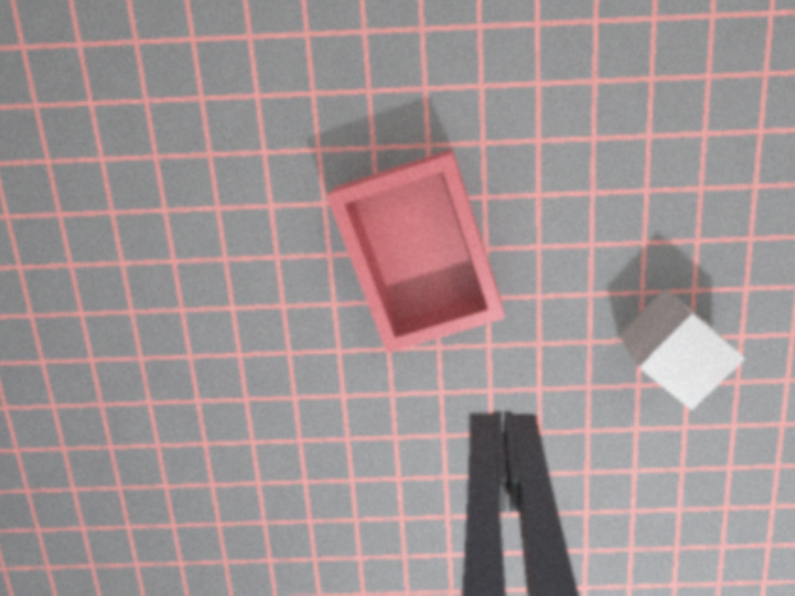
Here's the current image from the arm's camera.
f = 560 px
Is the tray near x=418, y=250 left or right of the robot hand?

The tray near x=418, y=250? left.

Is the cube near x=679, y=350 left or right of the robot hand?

The cube near x=679, y=350? right.

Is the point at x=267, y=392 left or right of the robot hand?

The point at x=267, y=392? left.

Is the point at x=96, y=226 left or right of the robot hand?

The point at x=96, y=226? left.

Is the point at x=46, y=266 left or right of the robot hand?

The point at x=46, y=266? left.

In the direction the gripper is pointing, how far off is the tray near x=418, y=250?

Something like 19.3 cm.

